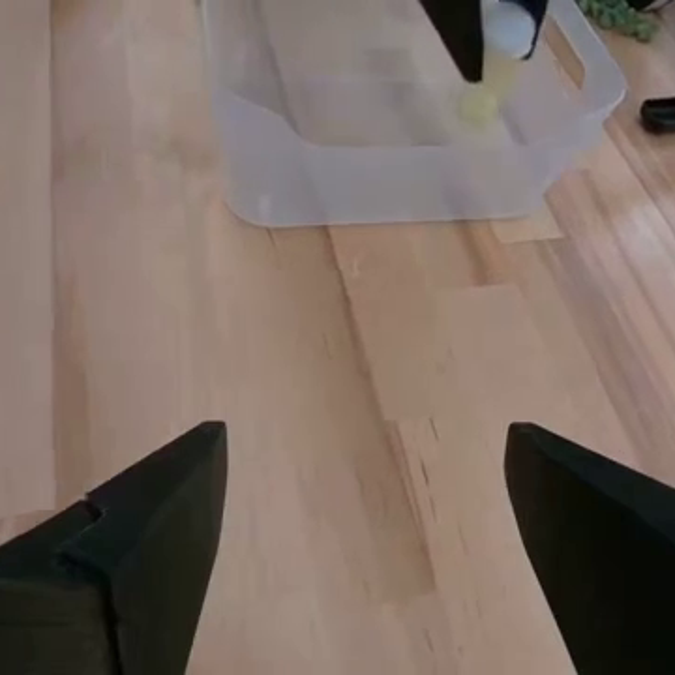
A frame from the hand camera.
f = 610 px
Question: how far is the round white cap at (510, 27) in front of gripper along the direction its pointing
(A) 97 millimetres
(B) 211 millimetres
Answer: (B)

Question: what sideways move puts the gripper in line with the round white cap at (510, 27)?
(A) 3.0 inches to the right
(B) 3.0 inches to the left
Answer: (A)

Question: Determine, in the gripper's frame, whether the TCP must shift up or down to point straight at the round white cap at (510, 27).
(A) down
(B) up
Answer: (B)

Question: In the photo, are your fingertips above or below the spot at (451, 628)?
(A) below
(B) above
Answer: (B)

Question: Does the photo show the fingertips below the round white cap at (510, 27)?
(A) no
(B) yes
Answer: (B)

